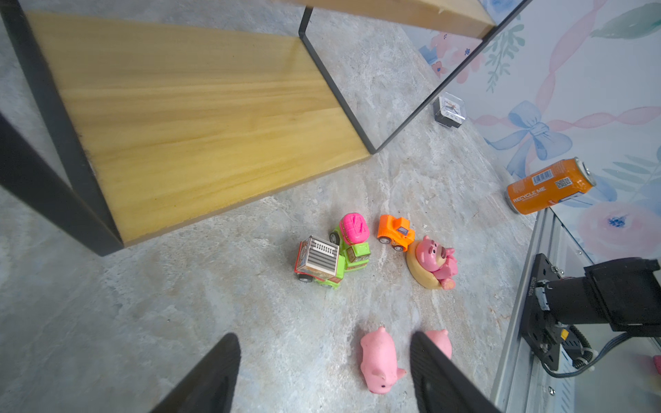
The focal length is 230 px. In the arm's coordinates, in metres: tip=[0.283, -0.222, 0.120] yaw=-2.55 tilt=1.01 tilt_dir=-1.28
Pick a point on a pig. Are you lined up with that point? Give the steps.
Pig: pixel (382, 373)
Spot straight below the gripper: (263, 342)
Gap right in the image ≈ 0.097 m
Gap up in the image ≈ -0.023 m
Image right, in the arm's axes = (cos(yaw), sin(yaw)) = (cos(-2.55), sin(-2.55)) = (-0.830, -0.558)
Image up, in the arm's axes = (-sin(yaw), cos(yaw)) = (0.558, -0.830)
Move = gap right * image right + gap up * image up = 0.097 * (-0.830, -0.558) + (-0.023) * (0.558, -0.830) = (-0.093, -0.035) m
New position = tip + move = (0.283, -0.222) + (-0.093, -0.035) = (0.190, -0.257) m
Length of the move = sqrt((-0.093)^2 + (-0.035)^2) = 0.099 m
Lined up (within 0.02 m)? 0.099 >= 0.02, so no
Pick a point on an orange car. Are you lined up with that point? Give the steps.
Orange car: pixel (396, 233)
Spot straight below the gripper: (263, 342)
Gap right in the image ≈ 0.136 m
Gap up in the image ≈ 0.102 m
Image right, in the arm's axes = (cos(yaw), sin(yaw)) = (cos(-2.55), sin(-2.55)) = (-0.830, -0.558)
Image up, in the arm's axes = (-sin(yaw), cos(yaw)) = (0.558, -0.830)
Move = gap right * image right + gap up * image up = 0.136 * (-0.830, -0.558) + 0.102 * (0.558, -0.830) = (-0.056, -0.161) m
New position = tip + move = (0.283, -0.222) + (-0.056, -0.161) = (0.227, -0.383) m
Length of the move = sqrt((-0.056)^2 + (-0.161)^2) = 0.170 m
Lined up (within 0.02 m)? 0.170 >= 0.02, so no
